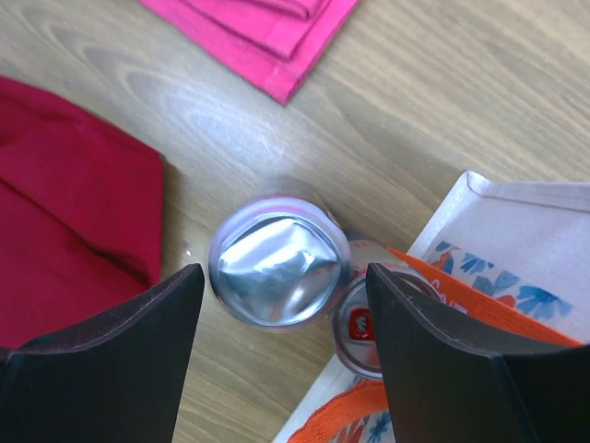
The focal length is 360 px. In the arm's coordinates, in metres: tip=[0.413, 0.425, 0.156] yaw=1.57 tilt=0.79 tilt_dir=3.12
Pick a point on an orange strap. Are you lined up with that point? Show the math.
Orange strap: at (363, 401)
Where the gripper would land if it went straight down: (282, 271)
Offset right in the picture ≈ 0.036 m
Offset up in the picture ≈ -0.064 m
Picture right, in the arm's axes = (cos(yaw), sin(yaw)) = (cos(1.57), sin(1.57)) = (0.001, 1.000)
Picture up, in the arm's axes = (-sin(yaw), cos(yaw)) = (-1.000, 0.001)
Move = offset right × picture right + offset up × picture up = 0.036 × (0.001, 1.000) + (-0.064) × (-1.000, 0.001) = (0.064, 0.036) m
Goal = tip + move = (0.413, 0.425) + (0.064, 0.036) = (0.477, 0.461) m
Distance to move = √(0.064² + 0.036²) = 0.073 m
Lined up (within 0.02 m)? 0.073 ≥ 0.02, so no
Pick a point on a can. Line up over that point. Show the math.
Can: at (279, 254)
Where the gripper would land if it went straight down: (282, 271)
Offset right in the picture ≈ -0.001 m
Offset up in the picture ≈ 0.010 m
Picture right, in the arm's axes = (cos(yaw), sin(yaw)) = (cos(1.57), sin(1.57)) = (0.001, 1.000)
Picture up, in the arm's axes = (-sin(yaw), cos(yaw)) = (-1.000, 0.001)
Move = offset right × picture right + offset up × picture up = -0.001 × (0.001, 1.000) + 0.010 × (-1.000, 0.001) = (-0.010, -0.001) m
Goal = tip + move = (0.413, 0.425) + (-0.010, -0.001) = (0.403, 0.424) m
Distance to move = √((-0.010)² + (-0.001)²) = 0.010 m
Lined up before the move (within 0.02 m)? 0.010 < 0.02, so yes
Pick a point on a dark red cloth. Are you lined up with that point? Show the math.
Dark red cloth: at (83, 185)
Where the gripper would land if it went straight down: (282, 271)
Offset right in the picture ≈ -0.145 m
Offset up in the picture ≈ 0.040 m
Picture right, in the arm's axes = (cos(yaw), sin(yaw)) = (cos(1.57), sin(1.57)) = (0.001, 1.000)
Picture up, in the arm's axes = (-sin(yaw), cos(yaw)) = (-1.000, 0.001)
Move = offset right × picture right + offset up × picture up = -0.145 × (0.001, 1.000) + 0.040 × (-1.000, 0.001) = (-0.040, -0.145) m
Goal = tip + move = (0.413, 0.425) + (-0.040, -0.145) = (0.373, 0.280) m
Distance to move = √((-0.040)² + (-0.145)²) = 0.150 m
Lined up (within 0.02 m)? 0.150 ≥ 0.02, so no
